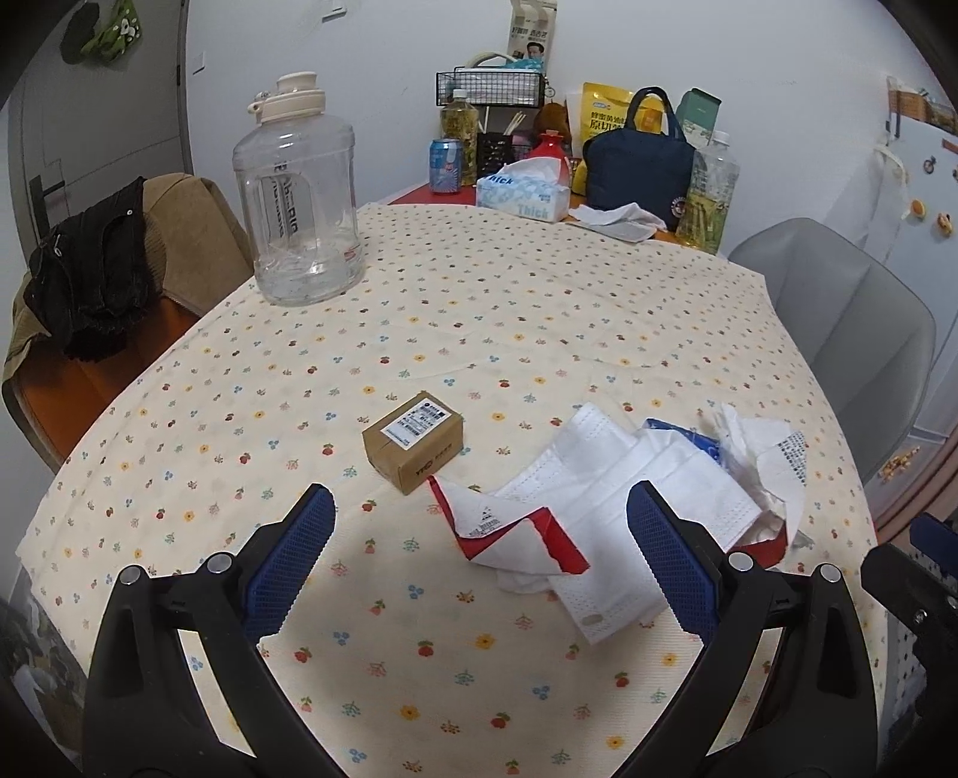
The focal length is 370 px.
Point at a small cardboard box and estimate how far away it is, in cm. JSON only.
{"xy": [420, 435], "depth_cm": 18.1}
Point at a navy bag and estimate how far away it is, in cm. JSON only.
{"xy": [633, 166], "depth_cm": 54.5}
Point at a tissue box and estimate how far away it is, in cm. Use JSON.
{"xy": [520, 195], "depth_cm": 51.4}
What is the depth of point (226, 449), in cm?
19.4
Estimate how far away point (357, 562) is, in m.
0.154
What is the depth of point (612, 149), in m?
0.546
